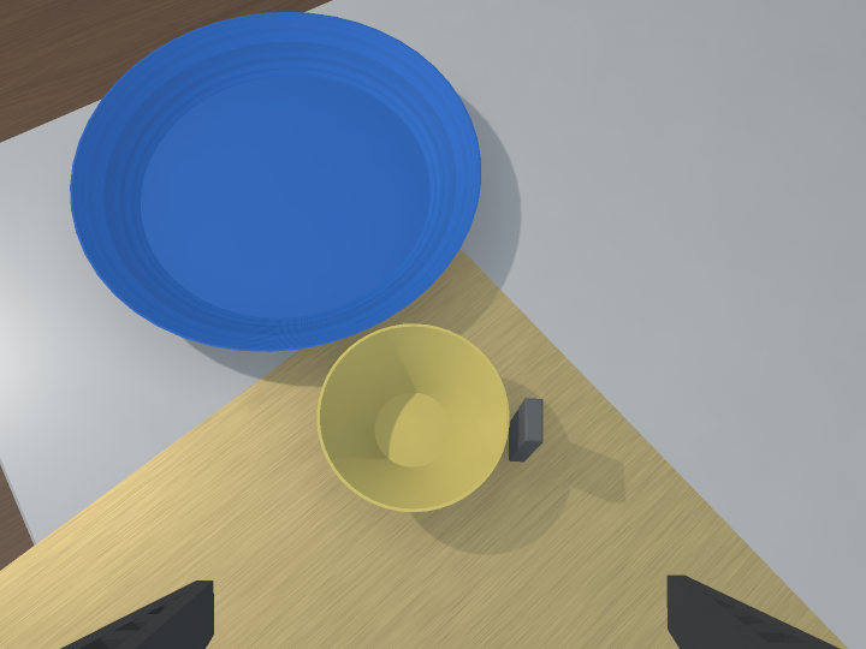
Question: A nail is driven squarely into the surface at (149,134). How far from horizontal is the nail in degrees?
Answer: 48

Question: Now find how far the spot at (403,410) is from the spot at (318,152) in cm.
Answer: 18

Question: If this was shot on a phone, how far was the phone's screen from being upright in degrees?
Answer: 68

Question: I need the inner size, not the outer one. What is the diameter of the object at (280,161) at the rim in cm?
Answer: 24

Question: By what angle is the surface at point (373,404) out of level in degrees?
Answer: 53

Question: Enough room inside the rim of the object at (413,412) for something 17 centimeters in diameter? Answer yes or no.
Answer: No

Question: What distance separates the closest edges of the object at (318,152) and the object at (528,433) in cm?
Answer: 8

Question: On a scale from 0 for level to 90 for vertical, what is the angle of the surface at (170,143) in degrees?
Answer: 0

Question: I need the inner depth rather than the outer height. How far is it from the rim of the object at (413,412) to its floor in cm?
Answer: 3

